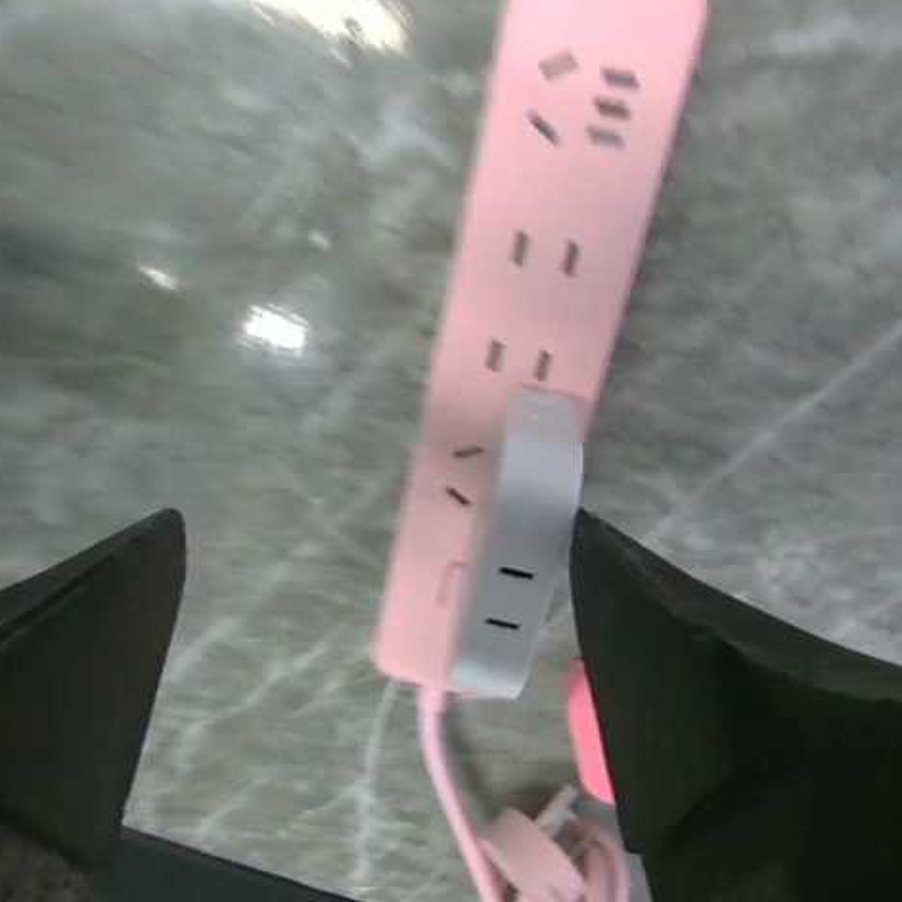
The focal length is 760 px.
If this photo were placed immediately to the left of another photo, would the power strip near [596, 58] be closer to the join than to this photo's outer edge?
yes
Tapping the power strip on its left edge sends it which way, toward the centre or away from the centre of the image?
away from the centre
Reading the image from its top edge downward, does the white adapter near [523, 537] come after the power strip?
yes
